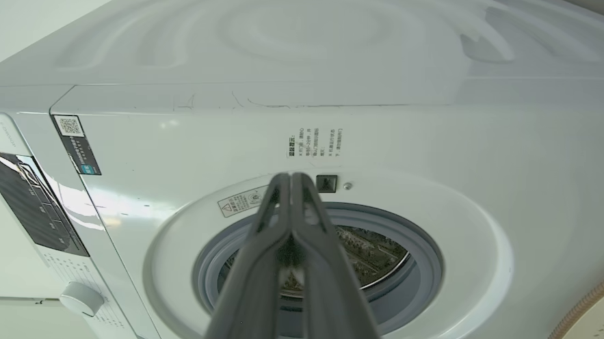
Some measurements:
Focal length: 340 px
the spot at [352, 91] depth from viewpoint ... 0.301 m.
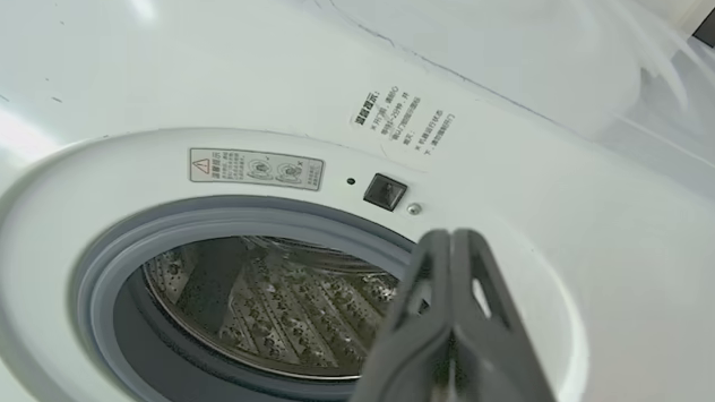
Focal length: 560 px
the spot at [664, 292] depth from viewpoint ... 0.358 m.
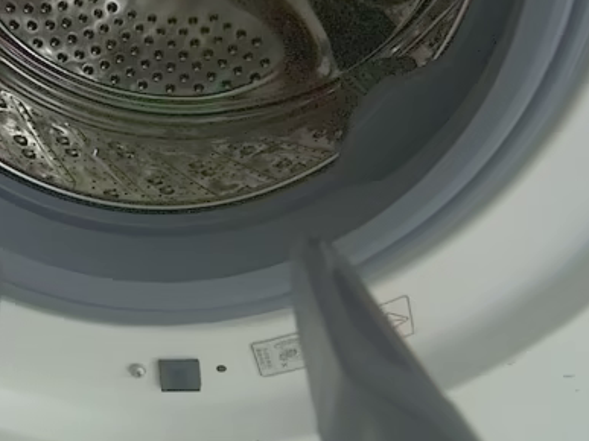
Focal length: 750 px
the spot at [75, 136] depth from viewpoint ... 0.687 m.
